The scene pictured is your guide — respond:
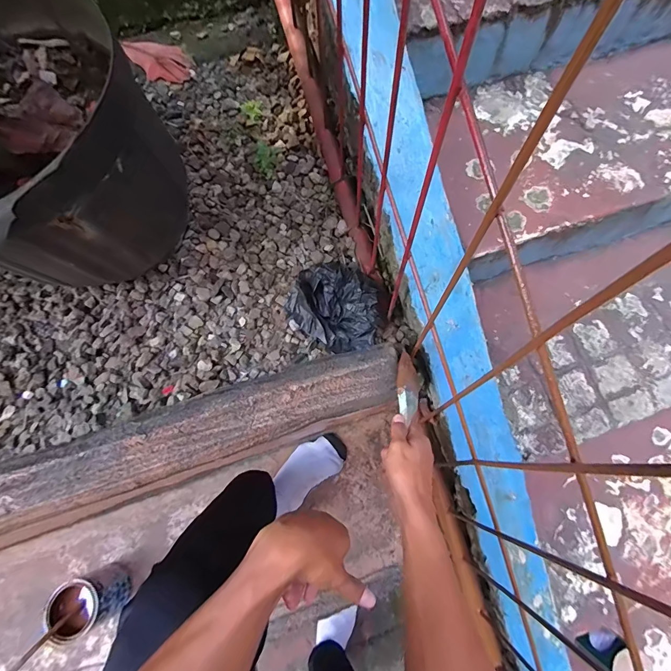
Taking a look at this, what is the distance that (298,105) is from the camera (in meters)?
0.925

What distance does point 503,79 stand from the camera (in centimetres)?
81.3

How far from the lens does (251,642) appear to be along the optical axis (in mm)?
353

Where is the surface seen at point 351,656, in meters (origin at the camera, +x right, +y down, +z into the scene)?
(0.053, 0.934, 1.127)

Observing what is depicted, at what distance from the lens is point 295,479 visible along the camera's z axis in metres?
0.863

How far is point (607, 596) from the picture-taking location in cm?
83.8

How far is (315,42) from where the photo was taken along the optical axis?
2.476ft

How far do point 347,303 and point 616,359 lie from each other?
1.981 ft

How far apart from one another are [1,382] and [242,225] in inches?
23.37

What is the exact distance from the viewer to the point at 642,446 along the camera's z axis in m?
0.921

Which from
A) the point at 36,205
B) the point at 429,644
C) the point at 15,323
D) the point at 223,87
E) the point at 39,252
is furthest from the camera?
the point at 223,87

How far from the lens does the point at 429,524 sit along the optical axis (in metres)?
0.456

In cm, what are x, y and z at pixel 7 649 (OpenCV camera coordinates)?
(-70.8, 67.6, 87.1)

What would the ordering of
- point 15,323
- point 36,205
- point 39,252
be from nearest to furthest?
point 36,205 < point 39,252 < point 15,323

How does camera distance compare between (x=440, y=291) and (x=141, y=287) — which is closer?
(x=440, y=291)

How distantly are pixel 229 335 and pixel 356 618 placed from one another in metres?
0.948

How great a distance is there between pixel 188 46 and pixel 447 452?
1284 mm

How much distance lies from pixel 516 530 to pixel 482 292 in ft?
1.648

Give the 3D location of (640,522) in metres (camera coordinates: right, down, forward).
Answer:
(0.742, 0.451, 0.889)

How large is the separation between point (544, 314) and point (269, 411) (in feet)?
2.065

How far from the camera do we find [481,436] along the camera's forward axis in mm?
748

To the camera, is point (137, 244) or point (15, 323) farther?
point (15, 323)

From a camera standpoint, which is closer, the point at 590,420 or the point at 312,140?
the point at 590,420
